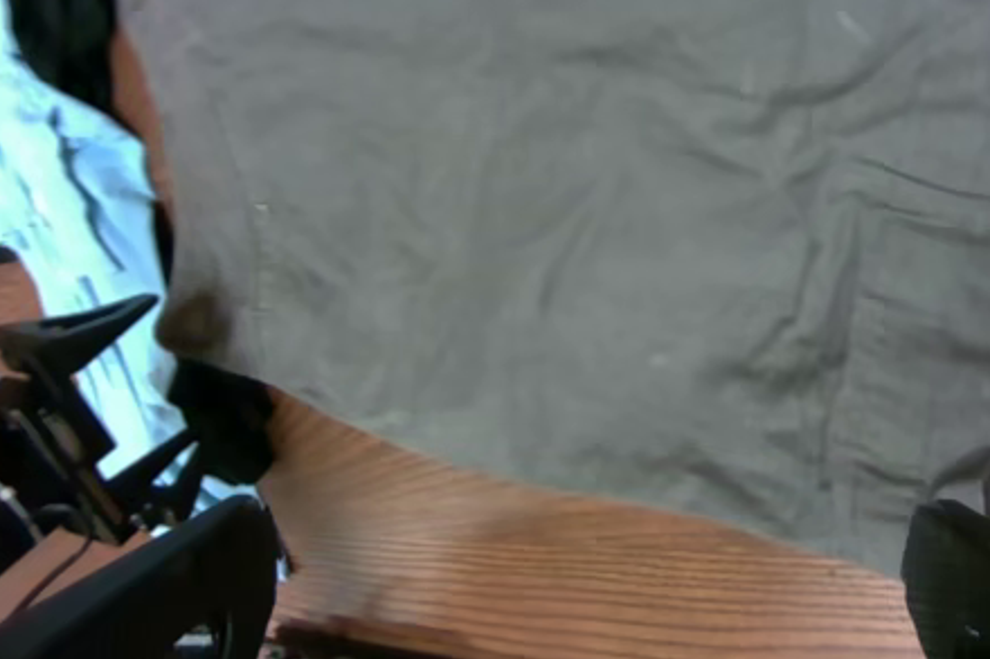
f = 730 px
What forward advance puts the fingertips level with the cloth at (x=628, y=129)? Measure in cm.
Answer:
20.5
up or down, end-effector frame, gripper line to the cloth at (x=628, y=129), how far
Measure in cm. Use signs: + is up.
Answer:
+0.4
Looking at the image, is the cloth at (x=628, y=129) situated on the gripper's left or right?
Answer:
right
